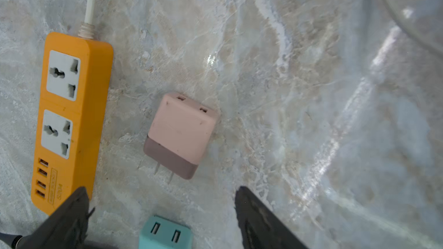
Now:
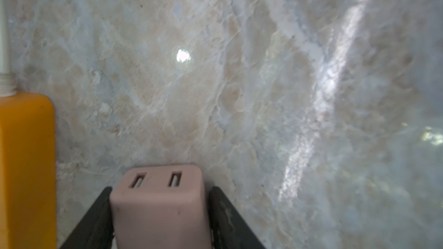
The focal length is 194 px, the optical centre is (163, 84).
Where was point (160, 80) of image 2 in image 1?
[183, 39]
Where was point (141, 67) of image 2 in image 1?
[172, 30]
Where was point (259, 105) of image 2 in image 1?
[242, 60]
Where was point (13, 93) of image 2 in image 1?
[92, 37]
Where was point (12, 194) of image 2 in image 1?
[87, 93]
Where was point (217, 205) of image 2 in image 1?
on the gripper
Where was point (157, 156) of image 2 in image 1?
[174, 88]
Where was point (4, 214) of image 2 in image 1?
[81, 103]
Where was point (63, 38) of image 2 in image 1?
[127, 7]
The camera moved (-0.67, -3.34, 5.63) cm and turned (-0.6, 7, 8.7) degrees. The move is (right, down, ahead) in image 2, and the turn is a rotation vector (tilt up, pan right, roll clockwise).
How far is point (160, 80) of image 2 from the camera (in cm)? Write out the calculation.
Match in image 1: (183, 39)
Lens distortion: small
Corrected for the turn = (183, 39) rotated by (0.6, -7, -8.7) degrees = (152, 36)
Shift in y = 36 - 80 = -44 px
Pixels from centre = 36 - 84 = -48 px
Depth = (focal length * move down - pixels from centre * move ahead) / shift = (194 * (-3.34) - (-48) * 5.63) / (-44) = (-647.96 - (-270.24)) / (-44) = -377.72 / (-44) = 8.6 cm
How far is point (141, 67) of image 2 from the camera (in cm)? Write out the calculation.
Match in image 1: (172, 30)
Lens distortion: small
Corrected for the turn = (172, 30) rotated by (0.6, -7, -8.7) degrees = (140, 29)
Shift in y = 29 - 67 = -38 px
Pixels from centre = 29 - 84 = -55 px
Depth = (focal length * move down - pixels from centre * move ahead) / shift = (194 * (-3.34) - (-55) * 5.63) / (-38) = (-647.96 - (-309.65)) / (-38) = -338.31 / (-38) = 8.9 cm
